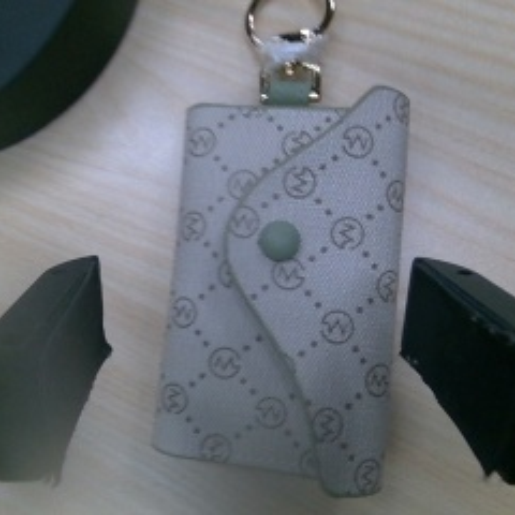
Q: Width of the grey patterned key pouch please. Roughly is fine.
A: I'd estimate 0.06 m.
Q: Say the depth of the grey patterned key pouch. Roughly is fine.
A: Close to 0.12 m.
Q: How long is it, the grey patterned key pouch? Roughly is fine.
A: Looks like 0.10 m.
